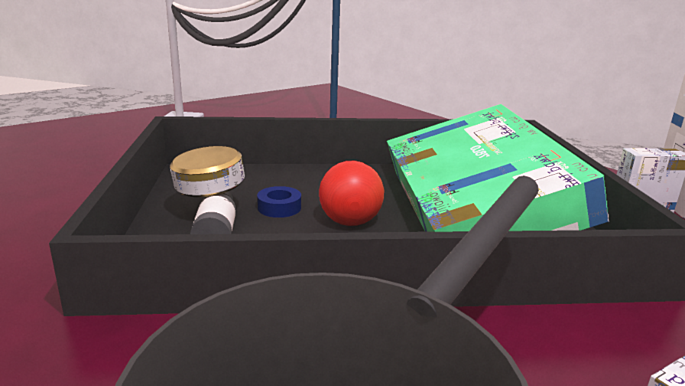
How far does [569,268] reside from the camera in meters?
0.518

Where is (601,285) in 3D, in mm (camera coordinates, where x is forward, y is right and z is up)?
(529, 253, -90)

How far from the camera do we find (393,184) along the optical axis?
794 millimetres

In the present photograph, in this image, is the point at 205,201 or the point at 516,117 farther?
the point at 516,117

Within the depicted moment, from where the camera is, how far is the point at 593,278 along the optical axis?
525 millimetres

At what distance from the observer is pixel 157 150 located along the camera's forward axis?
30.90 inches

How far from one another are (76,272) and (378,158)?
1.664ft

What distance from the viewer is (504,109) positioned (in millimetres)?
786

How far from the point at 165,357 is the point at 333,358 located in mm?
122

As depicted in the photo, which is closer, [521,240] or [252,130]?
[521,240]

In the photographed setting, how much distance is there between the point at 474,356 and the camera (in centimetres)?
31.3

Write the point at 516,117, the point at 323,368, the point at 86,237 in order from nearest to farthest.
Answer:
the point at 323,368, the point at 86,237, the point at 516,117

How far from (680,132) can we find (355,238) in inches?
21.11

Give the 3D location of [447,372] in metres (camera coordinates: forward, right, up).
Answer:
(0.336, 0.065, -0.111)

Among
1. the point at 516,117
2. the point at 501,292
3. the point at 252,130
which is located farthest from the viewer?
the point at 252,130

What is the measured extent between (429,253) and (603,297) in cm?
18.9

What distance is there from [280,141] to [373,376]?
1.724 ft

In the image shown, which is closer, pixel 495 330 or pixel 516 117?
pixel 495 330

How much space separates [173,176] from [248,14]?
16.97 inches

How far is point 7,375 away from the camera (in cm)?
41.9

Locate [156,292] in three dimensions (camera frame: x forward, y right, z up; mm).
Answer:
(487, -168, -89)

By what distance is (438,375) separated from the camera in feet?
1.128

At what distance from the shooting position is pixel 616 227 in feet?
2.095
